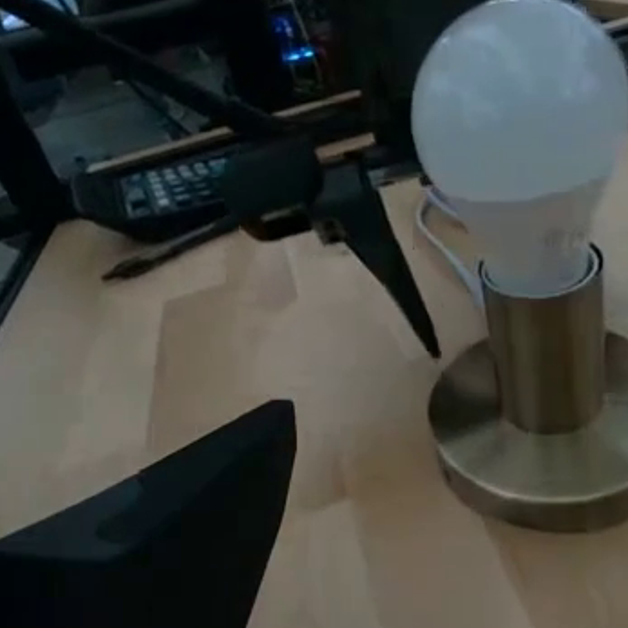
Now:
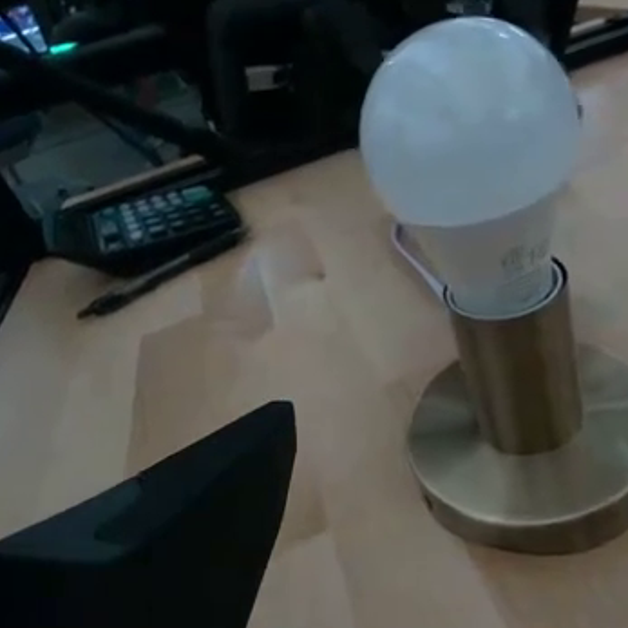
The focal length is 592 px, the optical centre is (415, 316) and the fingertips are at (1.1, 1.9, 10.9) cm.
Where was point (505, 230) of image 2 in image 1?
[550, 209]
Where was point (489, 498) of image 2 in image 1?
[507, 474]
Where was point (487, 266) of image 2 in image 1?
[526, 245]
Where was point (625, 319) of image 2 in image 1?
out of view
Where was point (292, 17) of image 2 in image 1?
out of view
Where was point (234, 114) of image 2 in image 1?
[264, 89]
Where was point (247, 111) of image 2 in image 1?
[277, 86]
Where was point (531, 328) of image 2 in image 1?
[563, 309]
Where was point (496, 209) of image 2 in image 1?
[542, 187]
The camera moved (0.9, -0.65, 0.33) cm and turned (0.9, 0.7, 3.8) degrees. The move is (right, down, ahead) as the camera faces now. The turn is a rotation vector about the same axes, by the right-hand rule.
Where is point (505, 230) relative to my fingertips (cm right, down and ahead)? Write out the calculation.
In image 1: (550, 209)
Lens distortion: small
With the camera's turn undone = (550, 209) rotated by (-0.9, -0.7, -3.8) degrees = (535, 210)
Disparity in x = 535 - 505 = 30 px
Pixels from centre = 535 - 415 = 120 px
Depth = (focal length × move right - pixels from centre × move ahead) / disparity = (592 × 0.9 - 120 × 0.33) / 30 = (532.8 - 39.6) / 30 = 493.2 / 30 = 16.4 cm
Right of the camera = (x - centre x) × depth / focal length = (505 - 415) × 16.4 / 592 = 2.5 cm
Down from the camera = (y - centre y) × depth / focal length = (230 - 316) × 16.4 / 592 = -2.4 cm
From the fingertips = (right, down, depth) - fingertips = (2.5, -2.4, 16.4) - (1.1, 1.9, 10.9) = (1.4, -4.3, 5.5) cm
Between the fingers? no
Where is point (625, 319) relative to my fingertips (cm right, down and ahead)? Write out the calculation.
In image 1: out of view, so can't triangulate
Depth ≈ 28.9 cm
Right of the camera = (x - centre x) × depth / focal length = (625 - 415) × 28.9 / 592 = 10.3 cm
Down from the camera = (y - centre y) × depth / focal length = (319 - 316) × 28.9 / 592 = 0.1 cm
From the fingertips = (right, down, depth) - fingertips = (10.3, 0.1, 28.9) - (1.1, 1.9, 10.9) = (9.2, -1.8, 18.0) cm
Between the fingers? no
